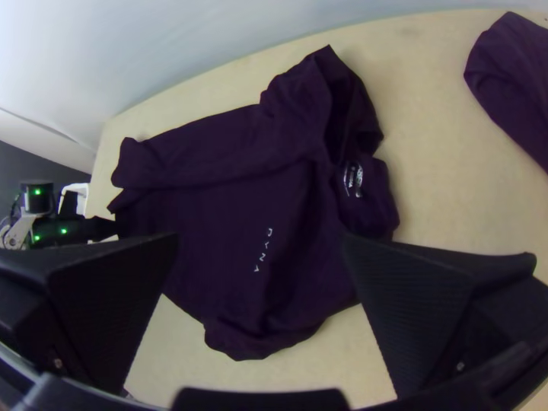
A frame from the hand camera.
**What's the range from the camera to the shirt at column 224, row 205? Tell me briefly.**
Roughly 38.6 cm.

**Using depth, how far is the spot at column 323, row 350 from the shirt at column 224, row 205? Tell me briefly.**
24.7 cm

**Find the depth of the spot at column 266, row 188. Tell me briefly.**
Approximately 34.6 cm.

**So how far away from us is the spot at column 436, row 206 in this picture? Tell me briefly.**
About 24.7 cm from the camera.

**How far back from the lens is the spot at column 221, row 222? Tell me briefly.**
Approximately 38.4 cm.

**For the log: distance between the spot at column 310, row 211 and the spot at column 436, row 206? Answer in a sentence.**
I get 14.7 cm.

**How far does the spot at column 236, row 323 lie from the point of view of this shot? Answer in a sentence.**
The camera is 28.9 cm from the spot at column 236, row 323.

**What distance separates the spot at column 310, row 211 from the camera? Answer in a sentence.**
Its depth is about 30.4 cm.

